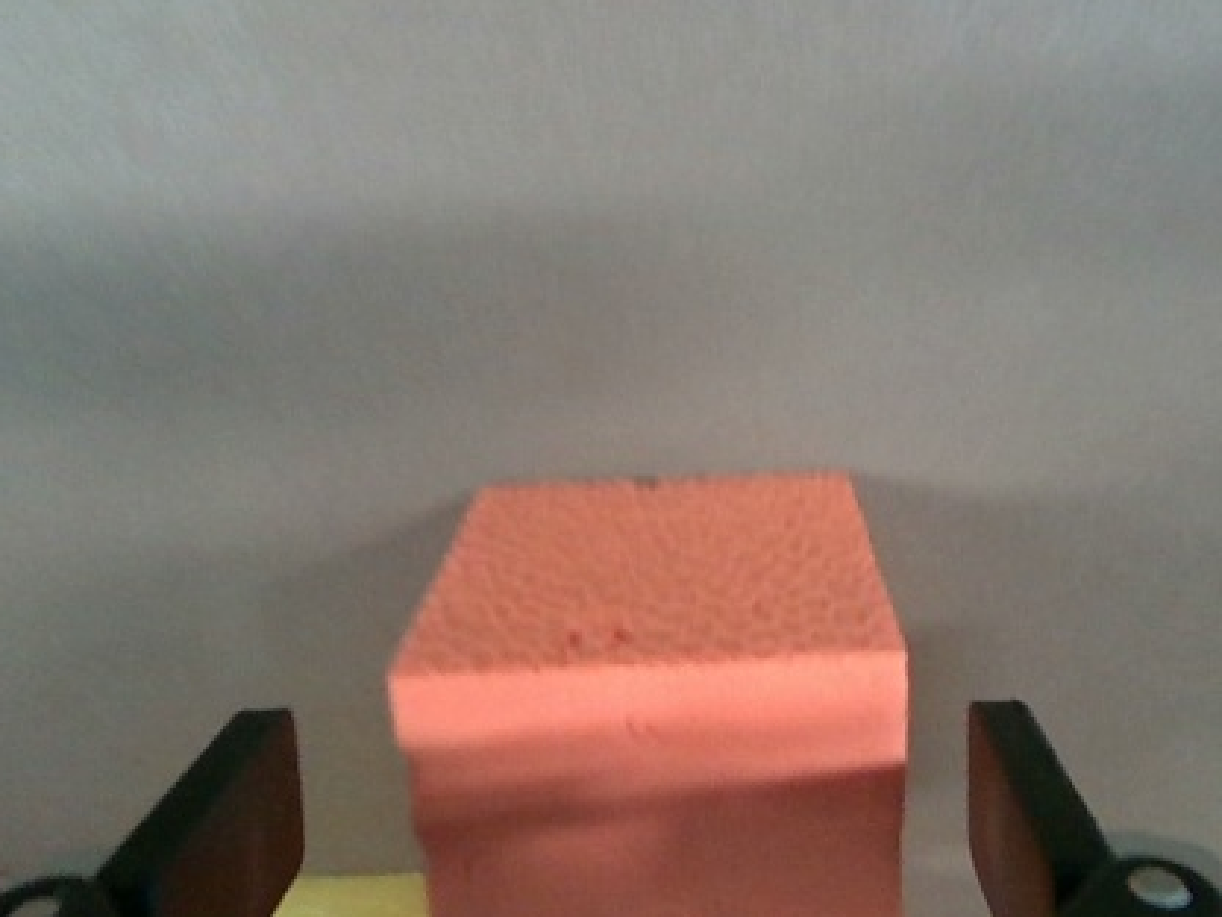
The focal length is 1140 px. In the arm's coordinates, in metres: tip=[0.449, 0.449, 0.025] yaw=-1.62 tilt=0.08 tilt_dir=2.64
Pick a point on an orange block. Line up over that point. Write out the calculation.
Orange block: at (650, 742)
Where the gripper would land: (637, 718)
Error right in the picture ≈ 0.005 m
Error up in the picture ≈ 0.018 m (measured in the arm's xy plane; from this camera angle, the point appears below the landing spot)
Picture right, in the arm's axes = (cos(yaw), sin(yaw)) = (cos(-1.62), sin(-1.62)) = (-0.049, -0.999)
Picture up, in the arm's axes = (-sin(yaw), cos(yaw)) = (0.999, -0.049)
Move = error right · picture right + error up · picture up = 0.005 · (-0.049, -0.999) + 0.018 · (0.999, -0.049) = (0.018, -0.006) m
Goal = tip + move = (0.449, 0.449) + (0.018, -0.006) = (0.467, 0.443) m
Length of the move = √(0.018² + (-0.006)²) = 0.019 m
Lined up already (within 0.02 m)? 0.019 < 0.02, so yes
